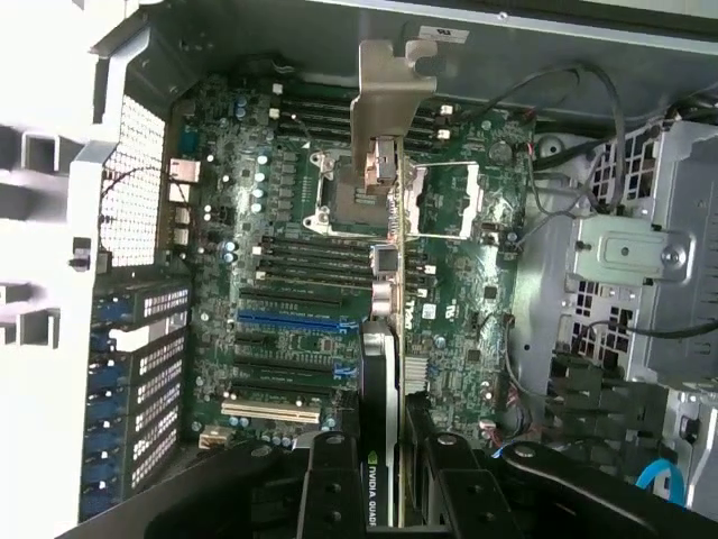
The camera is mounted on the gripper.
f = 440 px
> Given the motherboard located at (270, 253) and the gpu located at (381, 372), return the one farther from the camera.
motherboard
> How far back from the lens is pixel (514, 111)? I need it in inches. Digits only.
15.0
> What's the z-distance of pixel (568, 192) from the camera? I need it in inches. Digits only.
16.1
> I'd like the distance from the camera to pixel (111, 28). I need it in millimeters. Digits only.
234
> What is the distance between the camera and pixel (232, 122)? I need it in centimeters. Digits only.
38.3
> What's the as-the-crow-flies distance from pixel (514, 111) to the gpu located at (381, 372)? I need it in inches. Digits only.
12.6
